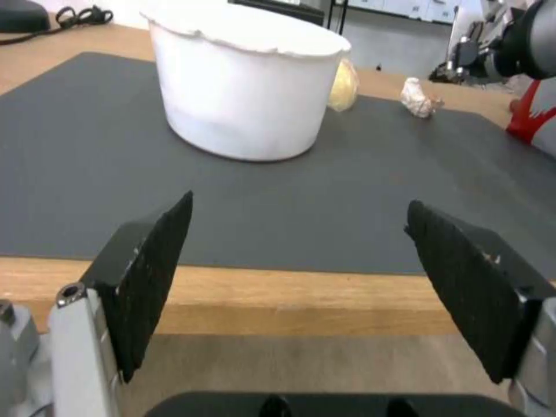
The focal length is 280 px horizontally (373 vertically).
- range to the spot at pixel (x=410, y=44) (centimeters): 312.2
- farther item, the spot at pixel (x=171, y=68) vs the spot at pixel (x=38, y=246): spot at pixel (x=171, y=68)
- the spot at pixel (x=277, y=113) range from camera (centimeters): 26.0
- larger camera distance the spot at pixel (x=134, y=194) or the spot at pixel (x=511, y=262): spot at pixel (x=134, y=194)
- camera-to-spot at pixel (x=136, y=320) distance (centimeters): 8.4
